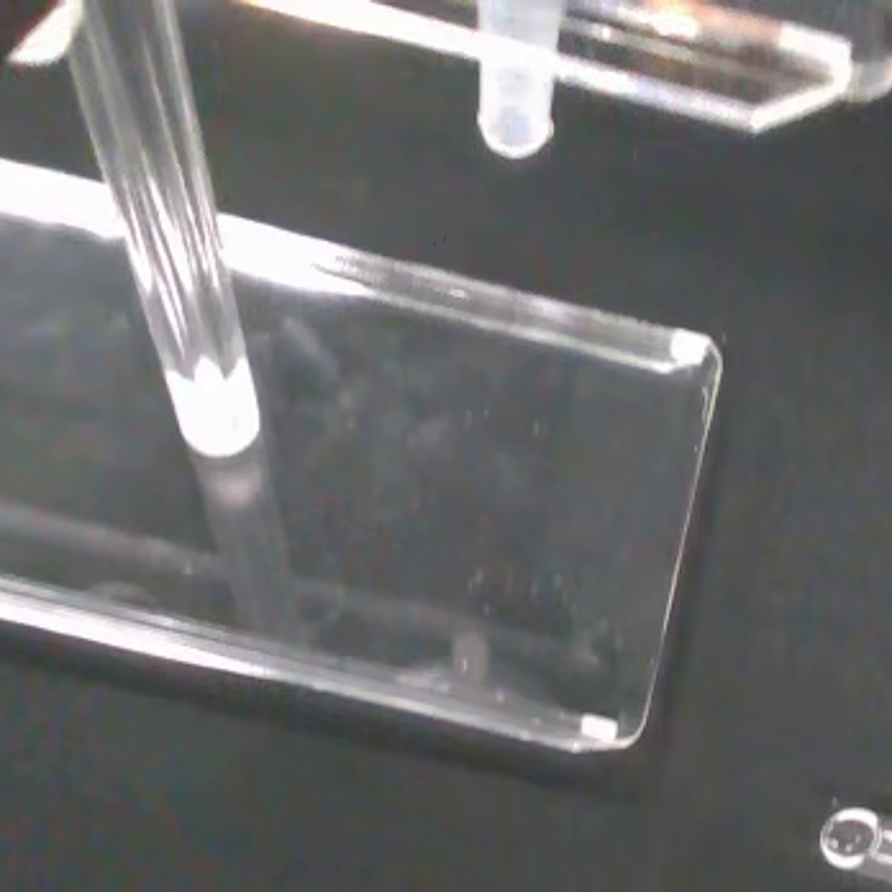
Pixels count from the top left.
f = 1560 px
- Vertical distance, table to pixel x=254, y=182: 0mm
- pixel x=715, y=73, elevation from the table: 180mm
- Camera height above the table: 302mm
